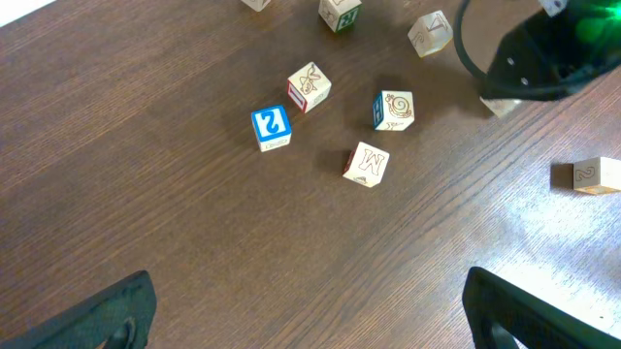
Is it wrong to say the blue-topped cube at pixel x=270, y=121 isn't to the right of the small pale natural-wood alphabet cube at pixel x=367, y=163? no
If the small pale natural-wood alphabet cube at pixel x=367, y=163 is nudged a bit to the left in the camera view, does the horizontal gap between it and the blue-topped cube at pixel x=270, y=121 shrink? yes
